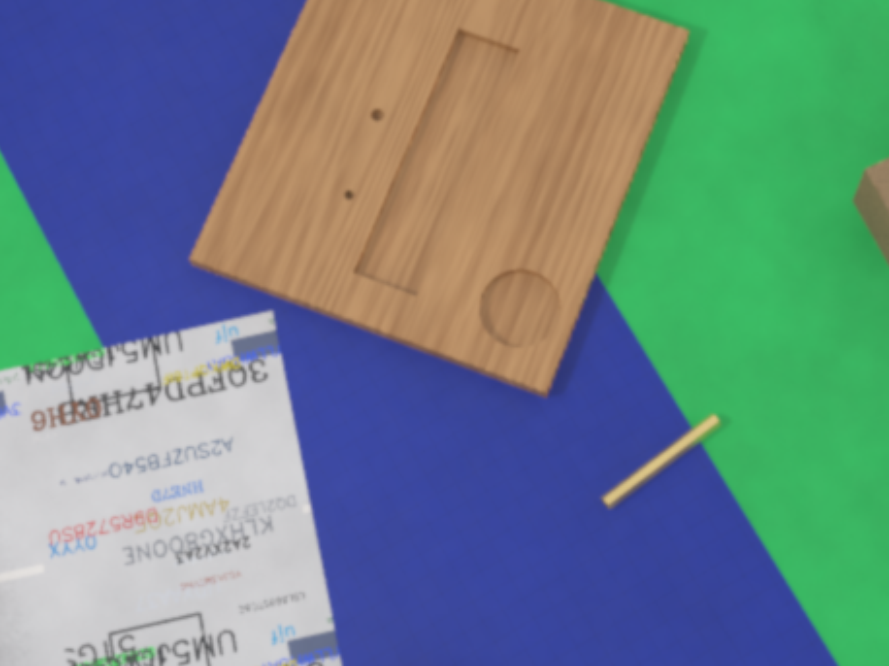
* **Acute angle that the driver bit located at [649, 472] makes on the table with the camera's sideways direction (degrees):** 36
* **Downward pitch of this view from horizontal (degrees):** 74
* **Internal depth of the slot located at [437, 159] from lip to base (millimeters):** 6
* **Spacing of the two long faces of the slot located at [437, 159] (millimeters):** 33
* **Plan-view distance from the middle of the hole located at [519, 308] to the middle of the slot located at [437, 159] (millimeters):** 85
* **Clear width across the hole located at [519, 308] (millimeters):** 39
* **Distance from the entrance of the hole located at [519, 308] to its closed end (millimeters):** 6
